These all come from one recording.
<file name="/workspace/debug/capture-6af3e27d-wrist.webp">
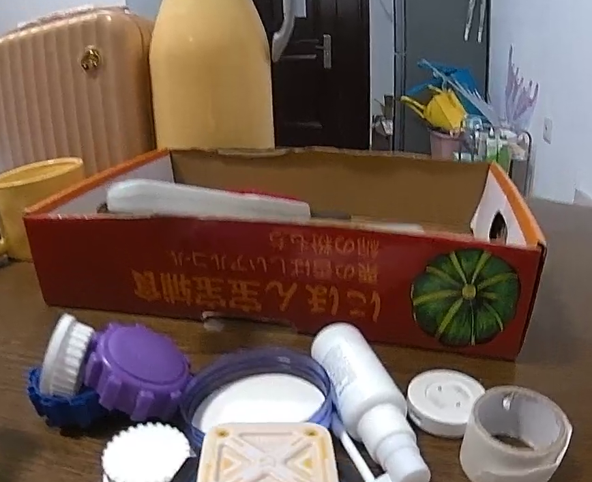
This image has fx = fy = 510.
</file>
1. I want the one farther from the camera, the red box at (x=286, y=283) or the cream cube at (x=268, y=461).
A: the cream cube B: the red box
B
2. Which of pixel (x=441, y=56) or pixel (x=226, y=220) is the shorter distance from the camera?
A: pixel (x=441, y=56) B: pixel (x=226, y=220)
B
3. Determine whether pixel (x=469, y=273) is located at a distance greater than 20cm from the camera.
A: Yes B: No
A
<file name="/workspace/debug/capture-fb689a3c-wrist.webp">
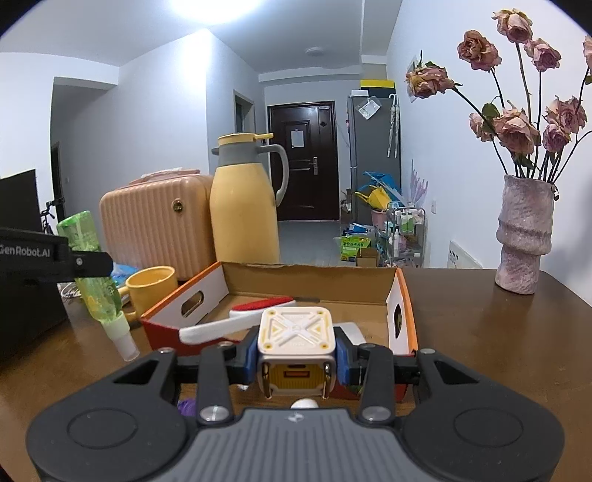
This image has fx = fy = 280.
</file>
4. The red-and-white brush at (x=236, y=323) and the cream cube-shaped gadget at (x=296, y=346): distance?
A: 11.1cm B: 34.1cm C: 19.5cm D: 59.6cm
C
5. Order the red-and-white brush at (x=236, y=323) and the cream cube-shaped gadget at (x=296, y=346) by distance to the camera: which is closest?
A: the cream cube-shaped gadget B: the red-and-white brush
A
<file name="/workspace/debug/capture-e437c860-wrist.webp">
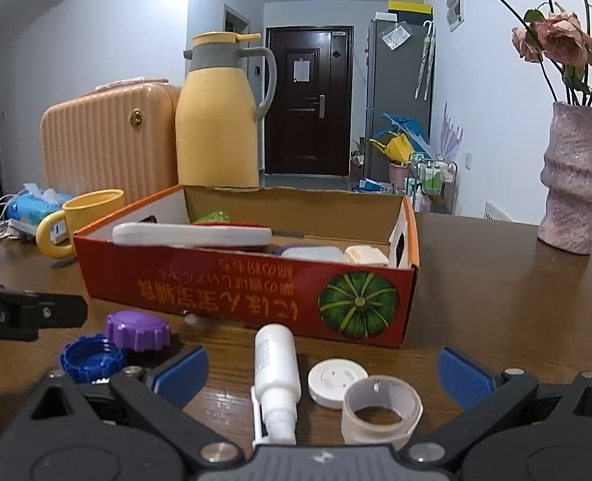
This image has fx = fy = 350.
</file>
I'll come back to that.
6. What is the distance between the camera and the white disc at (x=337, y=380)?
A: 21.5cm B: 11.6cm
A
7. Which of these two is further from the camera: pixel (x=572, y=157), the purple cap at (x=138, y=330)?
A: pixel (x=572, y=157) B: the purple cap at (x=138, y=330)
A
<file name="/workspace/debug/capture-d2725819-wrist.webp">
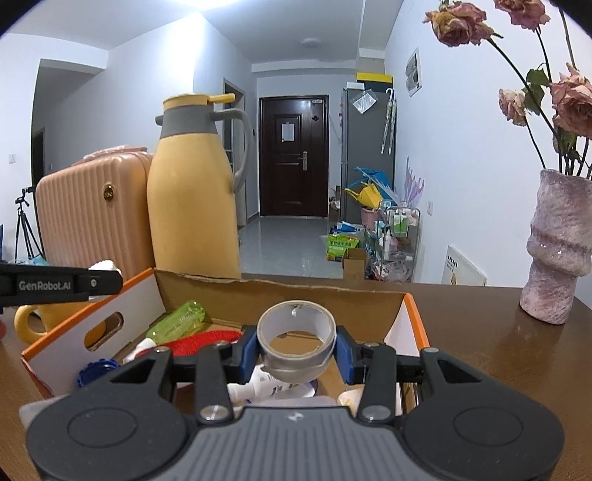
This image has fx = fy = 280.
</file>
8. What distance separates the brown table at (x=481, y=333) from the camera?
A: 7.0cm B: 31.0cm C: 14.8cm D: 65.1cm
B
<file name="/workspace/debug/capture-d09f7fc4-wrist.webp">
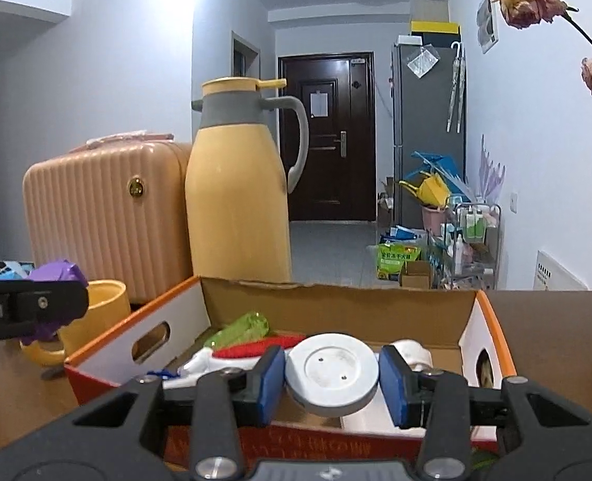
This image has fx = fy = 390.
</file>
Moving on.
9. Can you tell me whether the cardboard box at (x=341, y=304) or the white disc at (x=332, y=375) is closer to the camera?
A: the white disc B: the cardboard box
A
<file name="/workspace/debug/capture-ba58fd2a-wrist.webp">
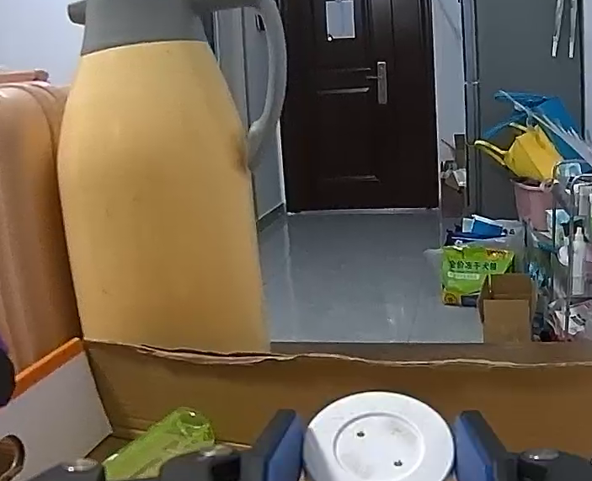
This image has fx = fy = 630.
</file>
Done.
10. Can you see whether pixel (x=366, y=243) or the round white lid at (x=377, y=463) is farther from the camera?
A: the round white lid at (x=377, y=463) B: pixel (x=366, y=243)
B
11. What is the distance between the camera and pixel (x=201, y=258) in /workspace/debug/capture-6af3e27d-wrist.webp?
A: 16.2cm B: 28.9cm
B
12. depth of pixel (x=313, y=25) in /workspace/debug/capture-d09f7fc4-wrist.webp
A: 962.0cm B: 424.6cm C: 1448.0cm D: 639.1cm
B
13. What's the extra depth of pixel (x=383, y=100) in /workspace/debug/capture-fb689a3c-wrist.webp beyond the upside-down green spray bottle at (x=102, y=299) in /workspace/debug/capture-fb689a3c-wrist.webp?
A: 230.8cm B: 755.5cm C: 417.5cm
A
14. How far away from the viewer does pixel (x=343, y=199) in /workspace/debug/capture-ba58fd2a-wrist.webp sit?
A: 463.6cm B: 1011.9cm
A
